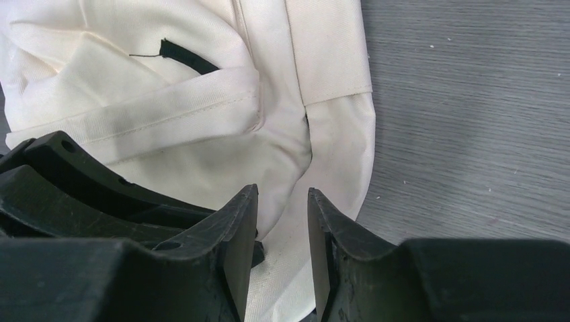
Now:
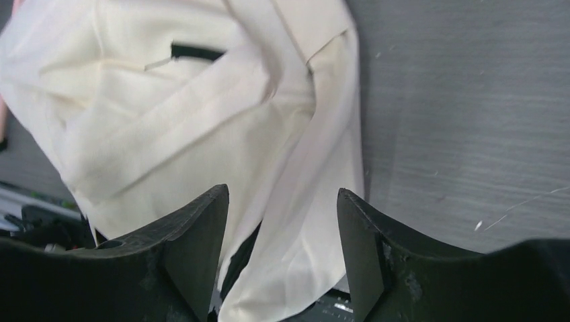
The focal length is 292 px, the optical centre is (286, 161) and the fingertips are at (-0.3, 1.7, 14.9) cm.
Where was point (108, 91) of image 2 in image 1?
[81, 66]
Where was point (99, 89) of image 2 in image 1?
[73, 60]
